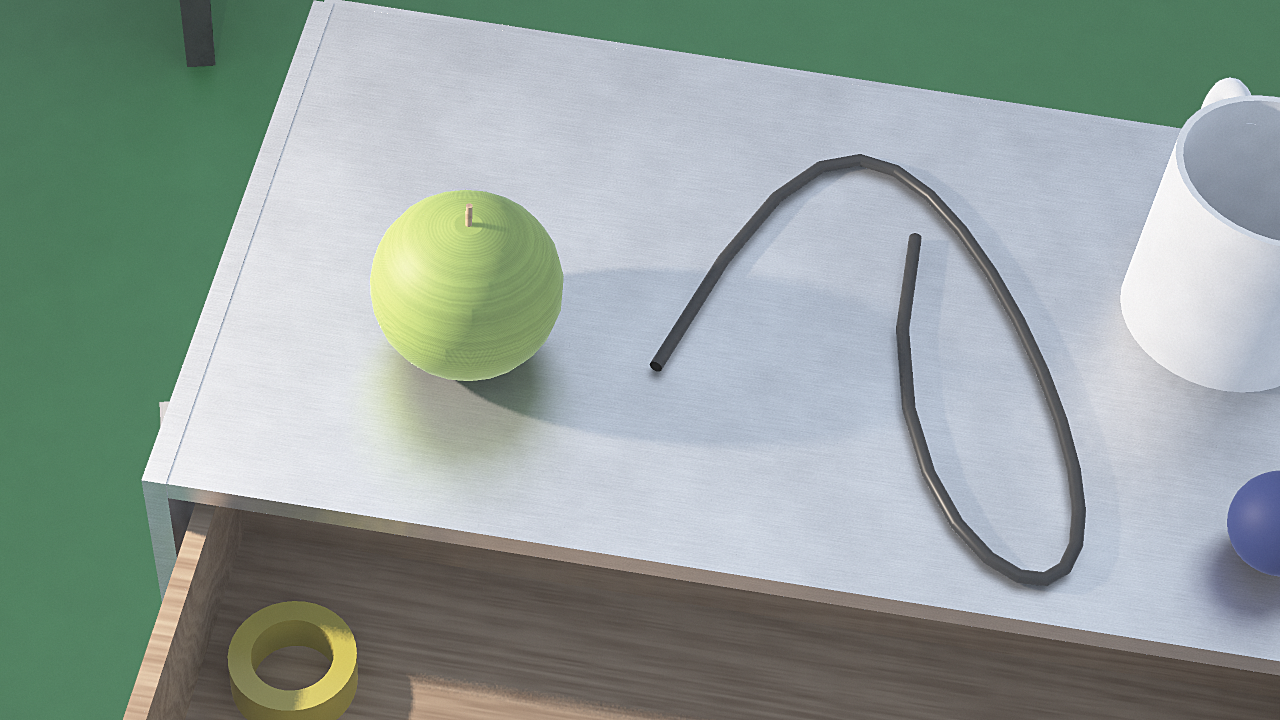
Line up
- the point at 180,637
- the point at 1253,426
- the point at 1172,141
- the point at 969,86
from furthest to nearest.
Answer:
the point at 969,86, the point at 1172,141, the point at 1253,426, the point at 180,637

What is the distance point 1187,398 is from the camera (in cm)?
87.4

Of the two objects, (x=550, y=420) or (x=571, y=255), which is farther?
(x=571, y=255)

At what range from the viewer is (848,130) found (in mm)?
958

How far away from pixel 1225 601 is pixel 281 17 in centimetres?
211.1

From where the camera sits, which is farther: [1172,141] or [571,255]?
[1172,141]

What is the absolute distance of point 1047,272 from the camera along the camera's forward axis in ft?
2.993

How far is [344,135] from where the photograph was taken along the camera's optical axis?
3.055ft

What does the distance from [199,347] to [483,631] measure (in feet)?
0.529

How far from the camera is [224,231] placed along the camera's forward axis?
250.0 centimetres

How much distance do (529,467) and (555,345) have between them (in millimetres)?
62

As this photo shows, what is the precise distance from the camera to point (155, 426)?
7.591ft

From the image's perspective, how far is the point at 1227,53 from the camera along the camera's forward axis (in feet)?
9.317

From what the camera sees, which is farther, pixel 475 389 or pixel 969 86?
pixel 969 86

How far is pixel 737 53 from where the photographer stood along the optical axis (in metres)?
2.765

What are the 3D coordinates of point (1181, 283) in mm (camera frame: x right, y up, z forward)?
(214, 30, 851)

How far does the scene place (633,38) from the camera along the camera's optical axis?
2.767 m

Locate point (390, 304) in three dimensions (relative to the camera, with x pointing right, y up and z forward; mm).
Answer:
(-94, 21, 812)

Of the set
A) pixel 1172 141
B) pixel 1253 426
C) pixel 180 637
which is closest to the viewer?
pixel 180 637

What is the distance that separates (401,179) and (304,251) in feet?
0.188

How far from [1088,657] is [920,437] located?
12.2cm

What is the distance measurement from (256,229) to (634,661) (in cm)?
23.7

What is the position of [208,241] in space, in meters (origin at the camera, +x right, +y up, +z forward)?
(-0.499, 0.137, 2.488)
